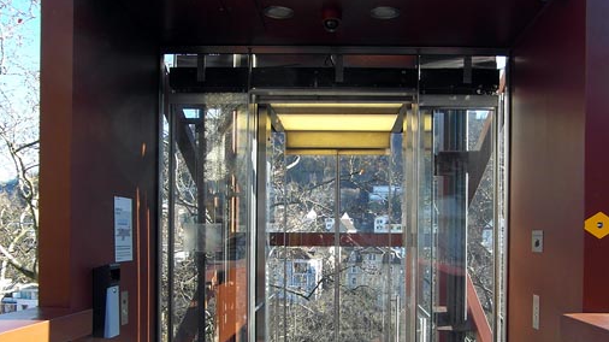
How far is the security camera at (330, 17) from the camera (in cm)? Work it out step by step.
Edge pixels: (331, 5), (331, 32)
True span ~ 17.6 cm
Apparent span = 32 - 5 = 27 px
Focal length ~ 510 px
Depth = focal length * true span / apparent span = 510 * 17.6 / 27 = 332.4 cm
